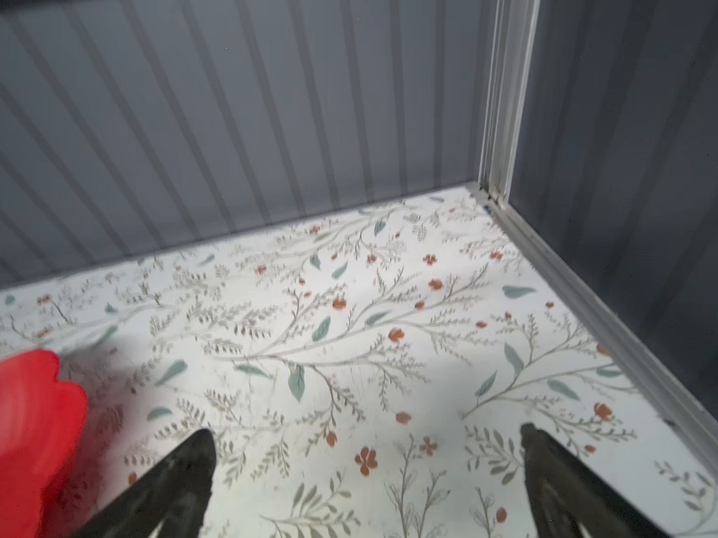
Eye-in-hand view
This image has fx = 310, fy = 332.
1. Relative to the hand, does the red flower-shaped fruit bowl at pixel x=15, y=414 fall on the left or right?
Left
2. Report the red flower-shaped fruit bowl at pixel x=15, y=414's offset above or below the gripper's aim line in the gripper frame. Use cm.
Down 14.1 centimetres
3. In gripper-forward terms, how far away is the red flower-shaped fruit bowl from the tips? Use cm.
About 13.1 centimetres
